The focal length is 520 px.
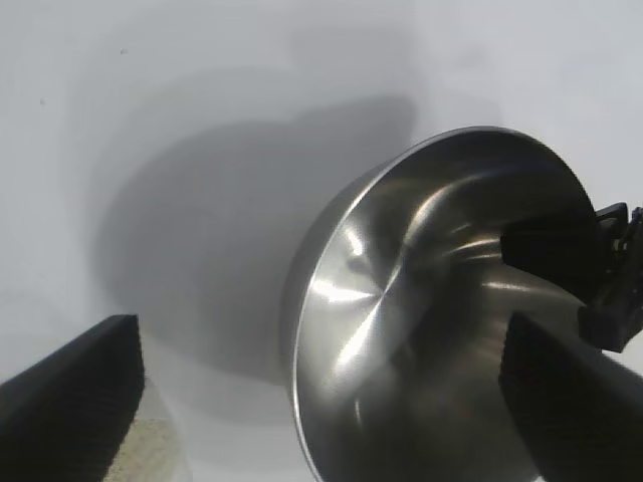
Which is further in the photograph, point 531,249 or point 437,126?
point 437,126

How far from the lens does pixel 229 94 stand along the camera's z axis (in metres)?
0.340

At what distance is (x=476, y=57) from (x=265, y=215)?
21.7 cm

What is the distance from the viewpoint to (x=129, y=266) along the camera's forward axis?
1.032 feet

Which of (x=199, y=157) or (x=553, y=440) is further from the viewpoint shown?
(x=199, y=157)

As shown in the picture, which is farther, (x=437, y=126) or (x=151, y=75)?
(x=437, y=126)

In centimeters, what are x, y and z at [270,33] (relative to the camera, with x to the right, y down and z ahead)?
(-3.9, -13.1, 35.2)

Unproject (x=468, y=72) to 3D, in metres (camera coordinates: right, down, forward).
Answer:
(0.111, -0.123, 0.413)

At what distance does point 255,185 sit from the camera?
34.6cm

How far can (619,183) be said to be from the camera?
1.552 ft

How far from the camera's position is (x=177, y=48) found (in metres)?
0.327

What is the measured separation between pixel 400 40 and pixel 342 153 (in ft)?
0.329

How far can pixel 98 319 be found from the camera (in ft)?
1.011

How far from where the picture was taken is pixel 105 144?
0.310 metres

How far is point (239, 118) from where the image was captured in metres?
0.342

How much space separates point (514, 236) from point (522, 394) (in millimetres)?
226

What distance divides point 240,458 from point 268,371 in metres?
0.058

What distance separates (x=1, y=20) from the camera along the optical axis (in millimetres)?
289

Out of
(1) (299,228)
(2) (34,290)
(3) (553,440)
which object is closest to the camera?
(3) (553,440)

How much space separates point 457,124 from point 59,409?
1.209 ft

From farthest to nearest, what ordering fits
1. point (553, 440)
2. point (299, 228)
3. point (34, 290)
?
point (299, 228)
point (34, 290)
point (553, 440)

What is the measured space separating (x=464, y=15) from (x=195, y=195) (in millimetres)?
257

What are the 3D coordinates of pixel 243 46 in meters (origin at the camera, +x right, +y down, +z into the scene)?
(-0.056, -0.120, 0.344)
